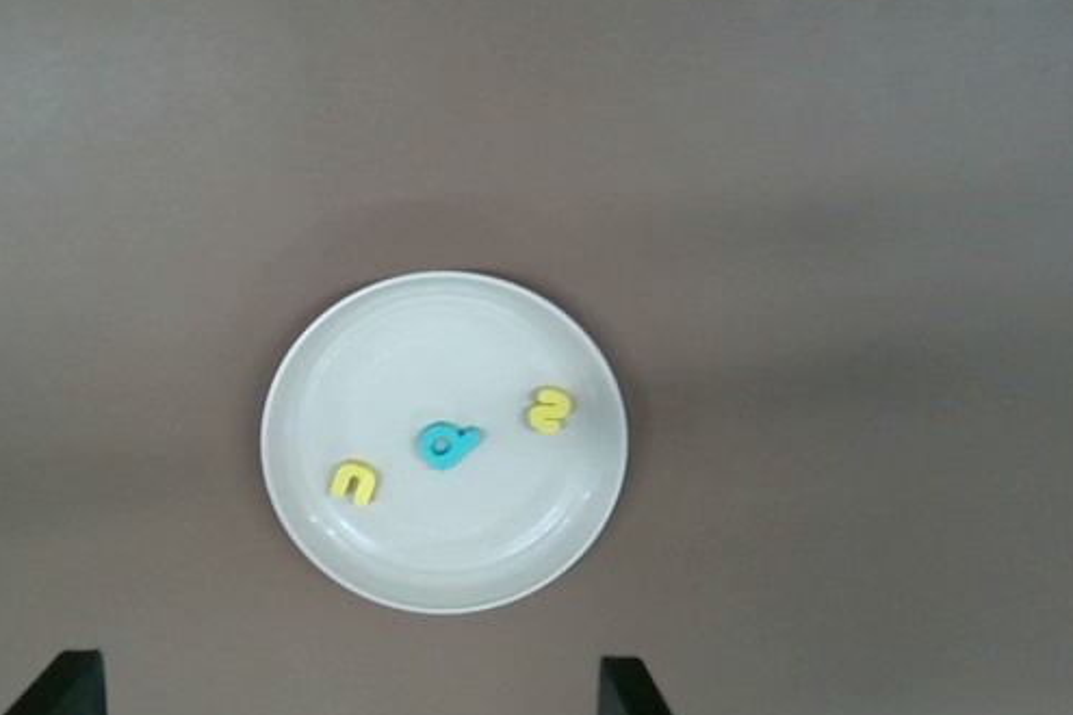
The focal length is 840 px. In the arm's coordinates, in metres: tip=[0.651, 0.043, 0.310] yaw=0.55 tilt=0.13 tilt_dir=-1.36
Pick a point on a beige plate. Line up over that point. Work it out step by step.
Beige plate: at (367, 345)
Going straight down, the gripper lands at: (414, 343)
Gap right in the picture ≈ -0.026 m
Gap up in the picture ≈ 0.000 m
Picture right, in the arm's axes = (cos(yaw), sin(yaw)) = (cos(0.55), sin(0.55)) = (0.853, 0.523)
Picture up, in the arm's axes = (-sin(yaw), cos(yaw)) = (-0.523, 0.853)
Move = gap right · picture right + gap up · picture up = -0.026 · (0.853, 0.523) + 0.000 · (-0.523, 0.853) = (-0.022, -0.014) m
Goal = tip + move = (0.651, 0.043) + (-0.022, -0.014) = (0.629, 0.029) m
Length of the move = √((-0.022)² + (-0.014)²) = 0.026 m
Lined up before moving (within 0.02 m)? 0.026 ≥ 0.02, so no
